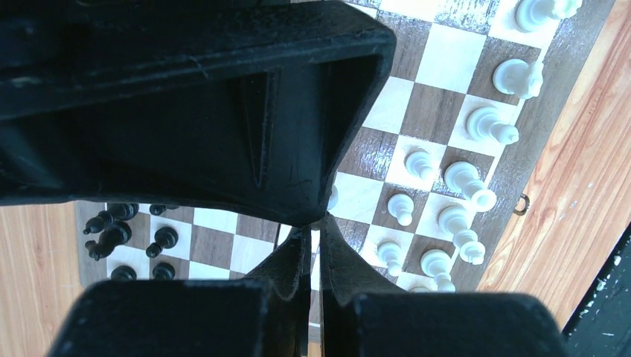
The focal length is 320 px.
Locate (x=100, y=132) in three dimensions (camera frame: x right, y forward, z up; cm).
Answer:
(-4.3, 6.2, 1.0)

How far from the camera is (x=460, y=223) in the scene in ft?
0.628

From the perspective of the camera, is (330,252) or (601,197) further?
(601,197)

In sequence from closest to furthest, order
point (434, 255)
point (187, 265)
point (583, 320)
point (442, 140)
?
point (442, 140), point (434, 255), point (187, 265), point (583, 320)

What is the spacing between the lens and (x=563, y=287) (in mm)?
248

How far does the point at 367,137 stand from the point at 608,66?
15.2 cm

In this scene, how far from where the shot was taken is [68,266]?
27.3 centimetres

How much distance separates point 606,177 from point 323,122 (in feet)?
0.761

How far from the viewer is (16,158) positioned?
0.048 meters

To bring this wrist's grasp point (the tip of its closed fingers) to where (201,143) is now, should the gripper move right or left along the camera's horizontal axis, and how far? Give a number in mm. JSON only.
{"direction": "left", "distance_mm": 26}

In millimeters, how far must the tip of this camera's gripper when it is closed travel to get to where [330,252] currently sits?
53

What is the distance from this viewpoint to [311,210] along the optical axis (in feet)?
0.374

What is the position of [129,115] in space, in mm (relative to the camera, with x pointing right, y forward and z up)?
(-37, 62, 13)

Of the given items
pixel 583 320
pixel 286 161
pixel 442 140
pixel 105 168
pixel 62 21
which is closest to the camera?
pixel 62 21

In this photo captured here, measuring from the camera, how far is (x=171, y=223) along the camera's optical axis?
22.1 centimetres

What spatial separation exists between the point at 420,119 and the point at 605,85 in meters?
0.120

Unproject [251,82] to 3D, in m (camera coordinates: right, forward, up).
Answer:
(-0.014, 0.066, 0.020)

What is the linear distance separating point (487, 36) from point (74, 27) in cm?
18.1

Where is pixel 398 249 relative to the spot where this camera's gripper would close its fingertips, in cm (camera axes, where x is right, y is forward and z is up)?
(5.3, 6.5, -2.8)

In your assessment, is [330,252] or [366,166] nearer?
[330,252]

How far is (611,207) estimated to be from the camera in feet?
0.731

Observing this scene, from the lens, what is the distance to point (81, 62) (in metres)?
0.043

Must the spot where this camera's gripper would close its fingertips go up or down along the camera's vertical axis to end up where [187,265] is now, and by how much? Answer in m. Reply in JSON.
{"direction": "down", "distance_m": 0.043}

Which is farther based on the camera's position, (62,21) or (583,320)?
(583,320)

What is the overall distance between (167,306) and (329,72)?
2.40 inches

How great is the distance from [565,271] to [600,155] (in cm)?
9.1

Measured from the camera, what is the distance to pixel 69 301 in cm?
28.7
